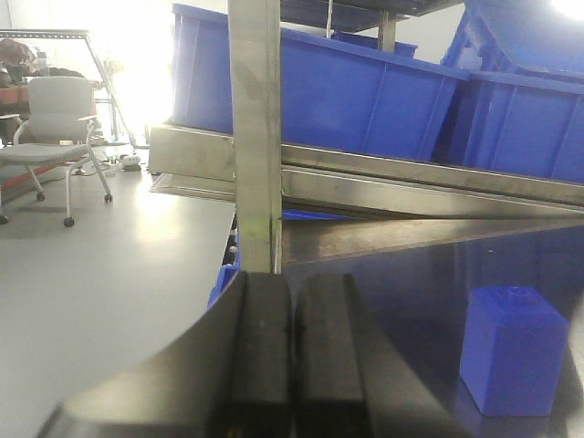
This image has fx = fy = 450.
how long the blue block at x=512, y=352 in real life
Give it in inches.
Somewhere around 3.2 inches.

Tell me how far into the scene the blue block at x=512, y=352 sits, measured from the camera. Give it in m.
The blue block at x=512, y=352 sits about 0.276 meters away.

